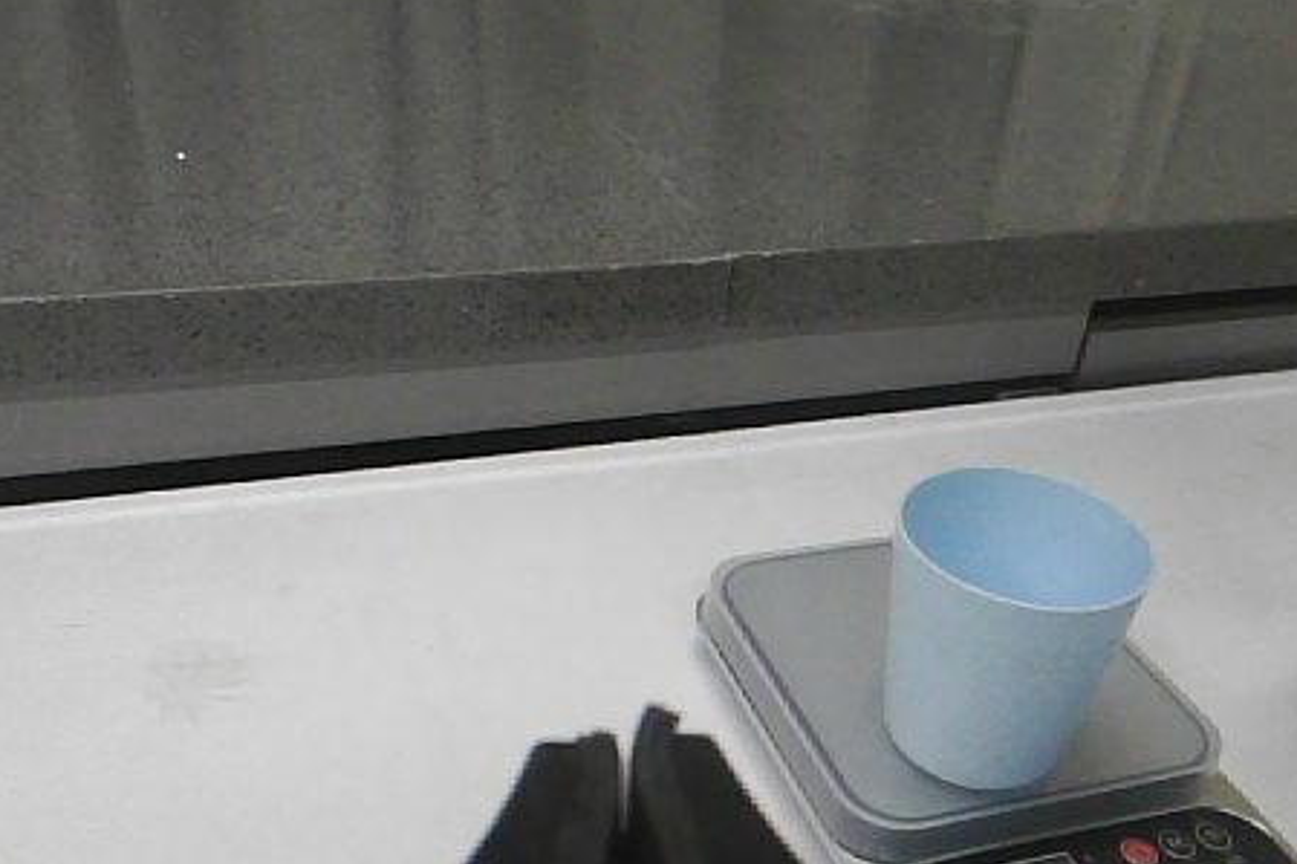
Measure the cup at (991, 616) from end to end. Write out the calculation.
True size ≈ 10.1 cm
Opposite edges: (922, 767), (1054, 481)
Size in the image = √((1054 − 922)² + (767 − 481)²) = 315 px
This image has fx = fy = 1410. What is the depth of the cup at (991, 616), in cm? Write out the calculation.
Distance = focal length × true size / size in the image = 1410 × 10.1 / 315 = 45.2 cm
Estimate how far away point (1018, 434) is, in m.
0.730
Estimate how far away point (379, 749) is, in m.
0.504
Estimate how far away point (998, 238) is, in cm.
69.6
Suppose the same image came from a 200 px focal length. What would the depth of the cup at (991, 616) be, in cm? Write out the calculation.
Distance = focal length × true size / size in the image = 200 × 10.1 / 315 = 6.4 cm
